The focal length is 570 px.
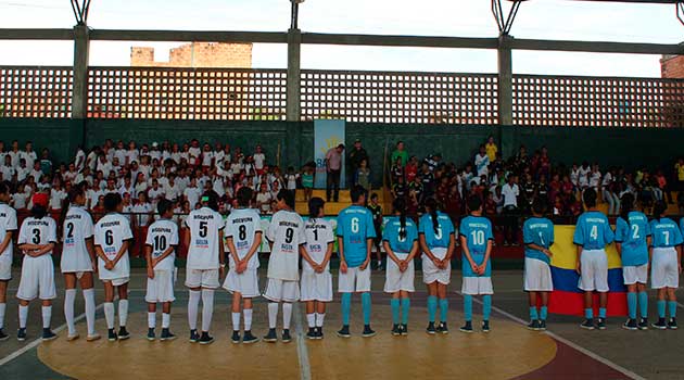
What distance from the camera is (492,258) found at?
16.9m

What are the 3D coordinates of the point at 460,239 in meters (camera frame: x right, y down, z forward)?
(1.75, 0.73, 8.38)

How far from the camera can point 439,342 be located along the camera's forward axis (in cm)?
760

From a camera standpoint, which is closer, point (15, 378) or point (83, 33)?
point (15, 378)

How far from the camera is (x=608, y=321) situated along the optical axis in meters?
9.16

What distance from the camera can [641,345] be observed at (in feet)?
24.5

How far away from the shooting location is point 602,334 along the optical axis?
320 inches

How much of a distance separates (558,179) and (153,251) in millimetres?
15140

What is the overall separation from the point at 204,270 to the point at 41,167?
1521 centimetres

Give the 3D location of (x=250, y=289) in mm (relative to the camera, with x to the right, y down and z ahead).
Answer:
(-1227, 1329, 7602)

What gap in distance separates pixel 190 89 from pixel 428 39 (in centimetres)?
943

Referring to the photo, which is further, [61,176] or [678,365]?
[61,176]

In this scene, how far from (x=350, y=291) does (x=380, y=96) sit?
606 inches

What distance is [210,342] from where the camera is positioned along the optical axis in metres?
7.44

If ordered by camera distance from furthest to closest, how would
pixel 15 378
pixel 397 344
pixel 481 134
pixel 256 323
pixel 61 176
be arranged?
pixel 481 134 > pixel 61 176 > pixel 256 323 > pixel 397 344 > pixel 15 378

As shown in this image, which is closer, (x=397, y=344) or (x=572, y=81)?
(x=397, y=344)

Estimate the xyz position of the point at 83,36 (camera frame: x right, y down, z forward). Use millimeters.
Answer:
(-9649, -5725, 21172)

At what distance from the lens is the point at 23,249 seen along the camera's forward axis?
25.2 feet

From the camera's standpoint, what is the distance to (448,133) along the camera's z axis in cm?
2233

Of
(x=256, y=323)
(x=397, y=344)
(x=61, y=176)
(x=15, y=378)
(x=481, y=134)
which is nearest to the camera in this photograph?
(x=15, y=378)

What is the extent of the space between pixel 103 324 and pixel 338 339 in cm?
372

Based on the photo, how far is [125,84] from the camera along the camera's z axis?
2170 cm

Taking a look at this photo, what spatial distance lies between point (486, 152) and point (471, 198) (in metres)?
14.0
